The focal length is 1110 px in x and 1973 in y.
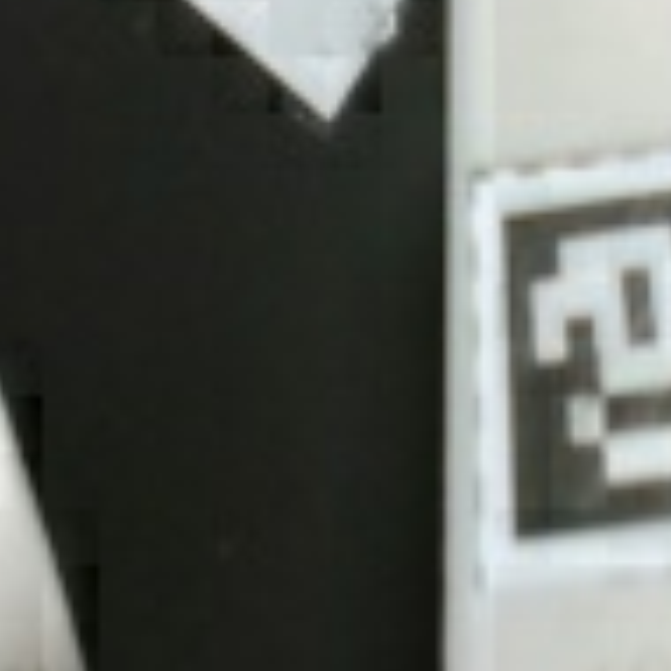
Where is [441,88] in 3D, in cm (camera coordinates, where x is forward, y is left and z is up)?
(14.7, -1.4, 1.9)

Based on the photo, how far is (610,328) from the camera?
9.0 cm

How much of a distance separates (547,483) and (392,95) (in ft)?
0.225

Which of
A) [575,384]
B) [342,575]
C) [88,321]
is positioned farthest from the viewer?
[88,321]

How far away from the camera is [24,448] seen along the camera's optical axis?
0.454ft

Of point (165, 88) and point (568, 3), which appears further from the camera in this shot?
point (165, 88)

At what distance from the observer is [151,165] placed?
0.153 m

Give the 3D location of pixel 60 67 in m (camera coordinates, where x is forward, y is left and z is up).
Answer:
(0.164, 0.039, 0.022)

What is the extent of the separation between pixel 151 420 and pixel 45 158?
34 millimetres

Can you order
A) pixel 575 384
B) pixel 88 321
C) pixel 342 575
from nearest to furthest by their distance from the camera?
1. pixel 575 384
2. pixel 342 575
3. pixel 88 321

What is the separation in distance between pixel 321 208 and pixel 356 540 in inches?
1.18

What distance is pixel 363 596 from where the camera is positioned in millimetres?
121

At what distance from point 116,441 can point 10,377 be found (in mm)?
16

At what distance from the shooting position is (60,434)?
138 millimetres

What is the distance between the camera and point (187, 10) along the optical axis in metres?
0.164

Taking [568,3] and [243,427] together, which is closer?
[568,3]

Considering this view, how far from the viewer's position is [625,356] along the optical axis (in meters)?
0.089

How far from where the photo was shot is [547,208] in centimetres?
9.7

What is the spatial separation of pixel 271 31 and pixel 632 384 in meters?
0.082

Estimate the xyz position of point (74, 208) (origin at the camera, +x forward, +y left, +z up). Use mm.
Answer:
(153, 35, 10)

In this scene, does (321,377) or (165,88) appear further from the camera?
(165,88)

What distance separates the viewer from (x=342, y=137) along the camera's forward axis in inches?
5.83
